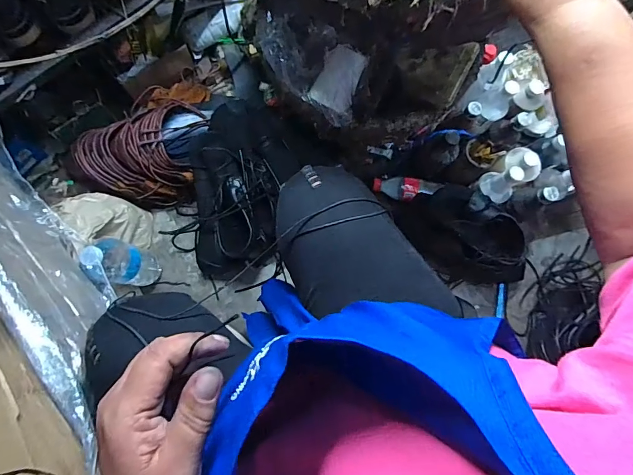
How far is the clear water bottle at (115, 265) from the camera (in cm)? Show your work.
Opposite edges: (79, 252), (159, 280)
Physical size: about 16.1 cm
Size in the image = sqrt((159 - 79)^2 + (280 - 252)^2) = 85 px
Focal length: about 390 px
Distance = focal length * physical size / size in the image = 390 * 16.1 / 85 = 73.9 cm
